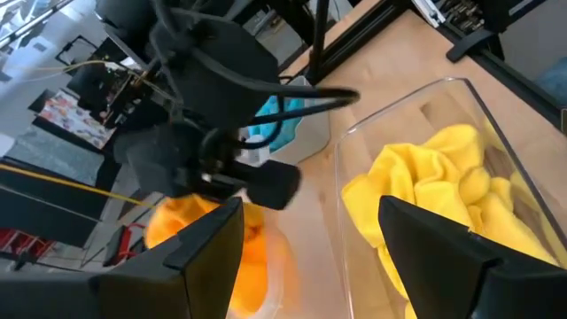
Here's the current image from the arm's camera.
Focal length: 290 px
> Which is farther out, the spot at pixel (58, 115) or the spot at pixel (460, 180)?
spot at pixel (58, 115)
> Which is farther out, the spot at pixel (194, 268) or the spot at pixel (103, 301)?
spot at pixel (194, 268)
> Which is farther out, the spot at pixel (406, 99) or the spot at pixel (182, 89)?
spot at pixel (406, 99)
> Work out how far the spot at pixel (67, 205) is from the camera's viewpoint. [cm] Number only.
492.4
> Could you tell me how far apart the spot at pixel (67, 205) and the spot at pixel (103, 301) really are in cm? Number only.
620.6
